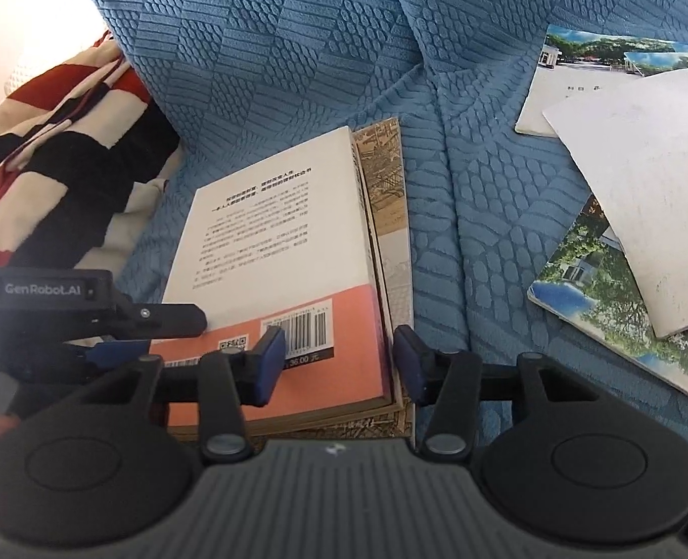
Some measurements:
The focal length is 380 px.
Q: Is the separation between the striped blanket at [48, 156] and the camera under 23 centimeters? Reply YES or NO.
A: NO
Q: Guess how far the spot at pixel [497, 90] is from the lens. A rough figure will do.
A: around 28 centimeters
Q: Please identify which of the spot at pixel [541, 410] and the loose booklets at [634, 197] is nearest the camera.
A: the spot at pixel [541, 410]
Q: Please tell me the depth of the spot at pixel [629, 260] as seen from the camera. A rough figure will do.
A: around 15 centimeters
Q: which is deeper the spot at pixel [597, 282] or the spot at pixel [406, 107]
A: the spot at pixel [406, 107]
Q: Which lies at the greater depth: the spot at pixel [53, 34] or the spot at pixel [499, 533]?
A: the spot at pixel [53, 34]
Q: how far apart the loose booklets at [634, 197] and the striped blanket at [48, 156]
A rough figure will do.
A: around 59 centimeters
